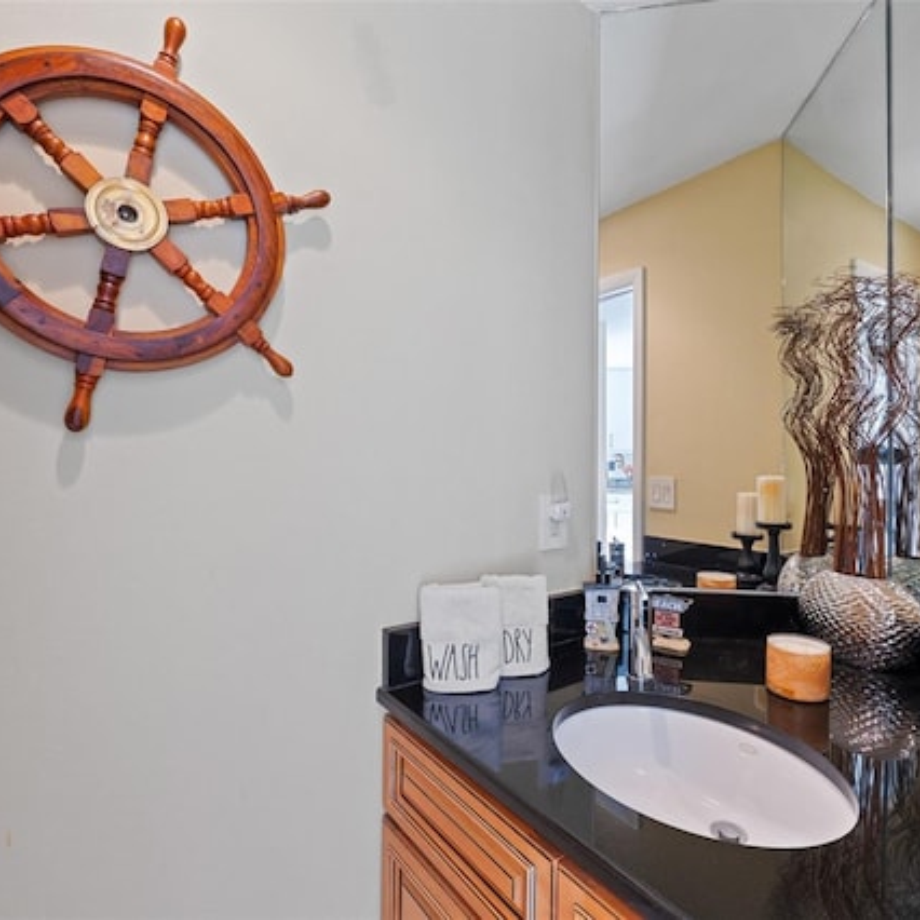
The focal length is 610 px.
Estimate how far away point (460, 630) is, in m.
1.140
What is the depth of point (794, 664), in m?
1.076
